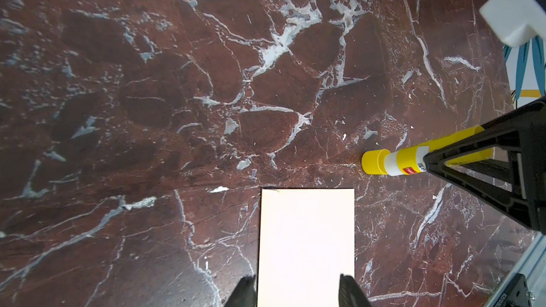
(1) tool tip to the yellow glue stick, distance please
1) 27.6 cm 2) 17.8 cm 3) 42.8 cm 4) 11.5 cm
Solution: 2)
